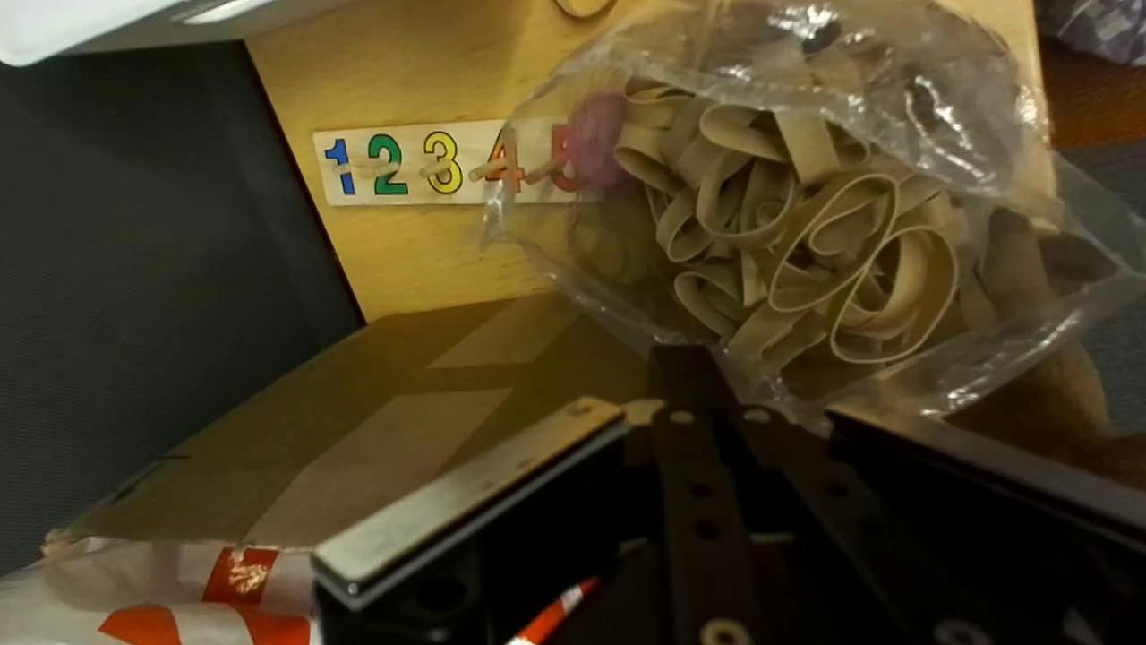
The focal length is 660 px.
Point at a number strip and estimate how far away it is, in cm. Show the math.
Pixel: (414, 152)
Endpoints: (452, 124), (454, 203)
Span in pixels = sqrt((454 - 452)^2 + (203 - 124)^2) = 79 px
Real span ≈ 5.3 cm
Distance = focal length * real span / span in pixels = 660 * 5.3 / 79 = 44.3 cm
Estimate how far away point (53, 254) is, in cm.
37.5
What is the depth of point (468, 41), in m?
0.416
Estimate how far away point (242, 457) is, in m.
0.307
